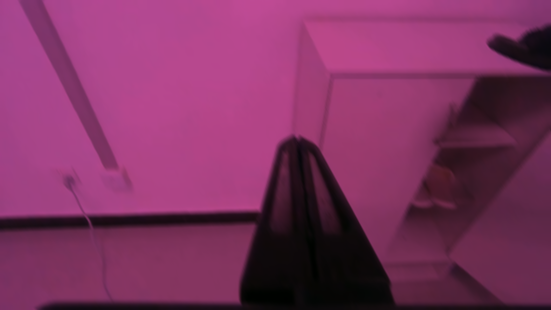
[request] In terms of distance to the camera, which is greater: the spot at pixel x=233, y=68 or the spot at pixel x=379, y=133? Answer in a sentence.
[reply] The spot at pixel x=233, y=68 is deeper.
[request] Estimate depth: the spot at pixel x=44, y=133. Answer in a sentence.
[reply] It's roughly 84.9 cm from the lens.
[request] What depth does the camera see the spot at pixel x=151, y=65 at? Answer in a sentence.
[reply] That's 72.6 cm.
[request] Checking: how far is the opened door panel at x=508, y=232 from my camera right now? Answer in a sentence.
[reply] It's 74.6 cm away.
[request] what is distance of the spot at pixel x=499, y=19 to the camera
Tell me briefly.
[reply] Somewhere near 71.3 cm.
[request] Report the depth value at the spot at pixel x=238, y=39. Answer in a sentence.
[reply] The depth is 69.8 cm.
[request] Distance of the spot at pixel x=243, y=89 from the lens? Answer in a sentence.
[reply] The camera is 78.6 cm from the spot at pixel x=243, y=89.
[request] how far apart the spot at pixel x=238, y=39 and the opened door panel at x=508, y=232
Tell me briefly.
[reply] Best guess: 86.9 cm.
